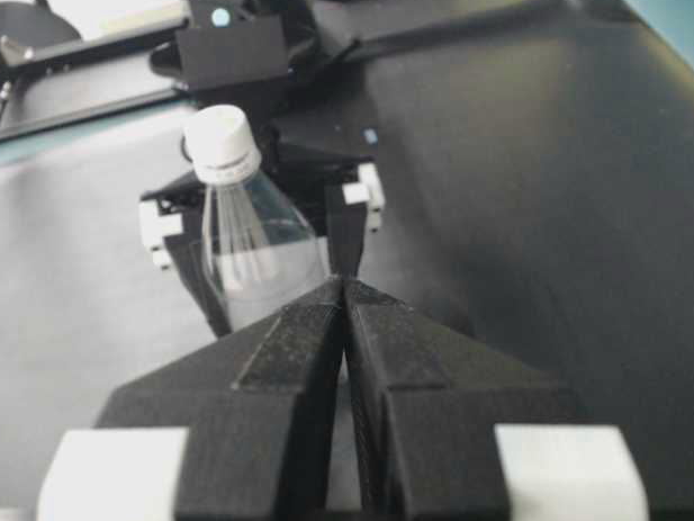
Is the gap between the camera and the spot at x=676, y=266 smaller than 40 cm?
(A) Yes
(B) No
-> B
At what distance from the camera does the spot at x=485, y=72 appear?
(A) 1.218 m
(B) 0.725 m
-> B
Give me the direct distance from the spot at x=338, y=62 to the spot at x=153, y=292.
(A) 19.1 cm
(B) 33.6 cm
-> B
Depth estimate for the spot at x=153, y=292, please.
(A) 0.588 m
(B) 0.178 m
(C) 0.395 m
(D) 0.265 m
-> A
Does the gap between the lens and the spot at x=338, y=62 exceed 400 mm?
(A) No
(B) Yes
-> B
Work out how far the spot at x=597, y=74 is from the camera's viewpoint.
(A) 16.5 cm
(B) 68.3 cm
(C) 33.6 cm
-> B
